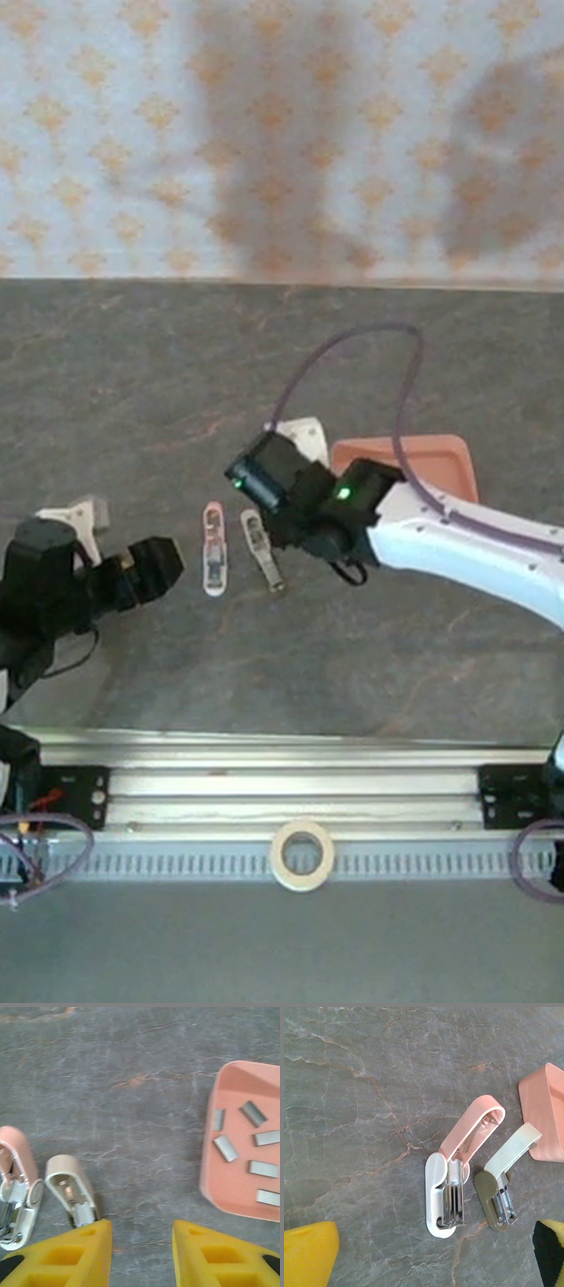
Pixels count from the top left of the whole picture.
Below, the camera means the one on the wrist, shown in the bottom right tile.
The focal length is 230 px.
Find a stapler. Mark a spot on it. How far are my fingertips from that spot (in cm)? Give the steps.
Where the fingertips would meet: at (435, 1232), depth ≈ 9.4 cm
Stapler: at (435, 1182), depth ≈ 17.8 cm
Ahead = object depth - fingertip depth = 17.8 - 9.4 = 8.4 cm
Right of the fingertips ≈ 0.1 cm
Down from the fingertips ≈ -0.8 cm
Straight-line distance = √(ahead² + right² + down²) = √(8.4² + 0.1² + (-0.8)²) = 8.4 cm
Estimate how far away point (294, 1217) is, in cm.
12.7
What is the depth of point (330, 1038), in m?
0.16
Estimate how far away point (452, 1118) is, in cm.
22.6
